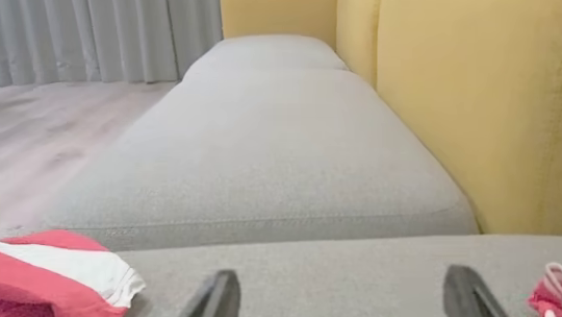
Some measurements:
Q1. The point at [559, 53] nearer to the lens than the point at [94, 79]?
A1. Yes.

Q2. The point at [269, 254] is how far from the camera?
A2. 43.0cm.

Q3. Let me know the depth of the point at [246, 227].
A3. 59.9cm.

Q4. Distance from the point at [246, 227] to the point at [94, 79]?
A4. 347.9cm.

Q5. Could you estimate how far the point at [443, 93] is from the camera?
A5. 87.1cm.

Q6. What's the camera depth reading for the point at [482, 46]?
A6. 70.2cm.

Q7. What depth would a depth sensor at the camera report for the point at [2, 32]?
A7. 367.8cm.

